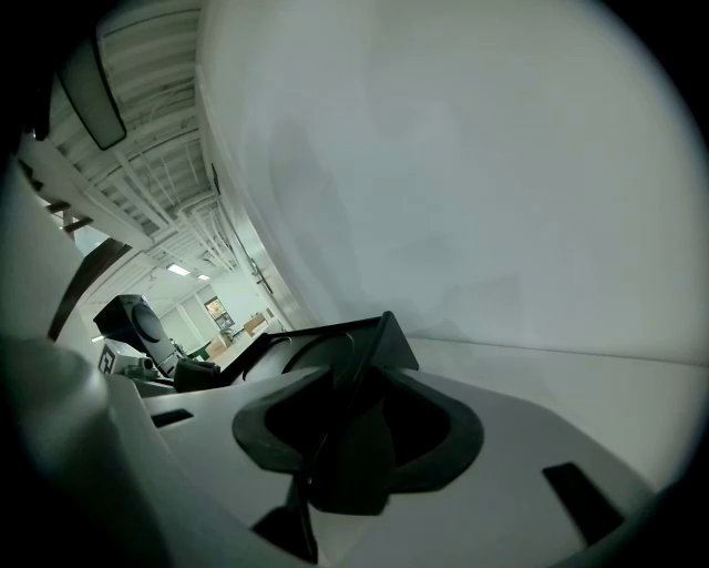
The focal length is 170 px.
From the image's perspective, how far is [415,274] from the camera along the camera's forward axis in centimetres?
19.8

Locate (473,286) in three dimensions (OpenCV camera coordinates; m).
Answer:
(0.119, 0.004, 0.154)

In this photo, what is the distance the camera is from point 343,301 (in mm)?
376

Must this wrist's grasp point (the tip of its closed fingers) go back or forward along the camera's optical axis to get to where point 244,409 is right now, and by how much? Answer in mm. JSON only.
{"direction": "back", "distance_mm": 54}

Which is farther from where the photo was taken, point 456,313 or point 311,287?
point 311,287

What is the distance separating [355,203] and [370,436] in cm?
23.2

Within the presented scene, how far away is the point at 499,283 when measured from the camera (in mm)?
132

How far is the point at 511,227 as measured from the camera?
100 millimetres

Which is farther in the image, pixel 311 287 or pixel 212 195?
pixel 212 195

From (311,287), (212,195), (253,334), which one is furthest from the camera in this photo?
(253,334)

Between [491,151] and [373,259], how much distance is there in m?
0.180

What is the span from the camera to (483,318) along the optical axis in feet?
0.539

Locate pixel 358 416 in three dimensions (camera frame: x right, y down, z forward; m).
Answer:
(0.000, 0.088, 0.093)

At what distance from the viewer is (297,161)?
22.0 centimetres

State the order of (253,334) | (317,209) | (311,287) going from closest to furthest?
(317,209) → (311,287) → (253,334)

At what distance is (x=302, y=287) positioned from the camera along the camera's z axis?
1.723 feet

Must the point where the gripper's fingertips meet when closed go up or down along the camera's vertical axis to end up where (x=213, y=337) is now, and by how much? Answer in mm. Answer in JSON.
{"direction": "down", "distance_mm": 1876}

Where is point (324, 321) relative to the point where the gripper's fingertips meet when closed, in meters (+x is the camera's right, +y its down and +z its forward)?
(-0.111, 0.076, 0.448)

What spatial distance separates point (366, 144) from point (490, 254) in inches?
6.26

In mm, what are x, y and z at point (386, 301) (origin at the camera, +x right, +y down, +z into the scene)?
(45, 30, 271)

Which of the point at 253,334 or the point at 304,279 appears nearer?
the point at 304,279

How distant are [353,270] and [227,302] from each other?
22.559 ft

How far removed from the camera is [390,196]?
0.163 m

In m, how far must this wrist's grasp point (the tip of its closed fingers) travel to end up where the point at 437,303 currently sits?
0.145

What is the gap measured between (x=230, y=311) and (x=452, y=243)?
23.218 feet

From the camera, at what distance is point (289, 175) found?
254 millimetres

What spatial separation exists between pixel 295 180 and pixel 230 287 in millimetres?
6721
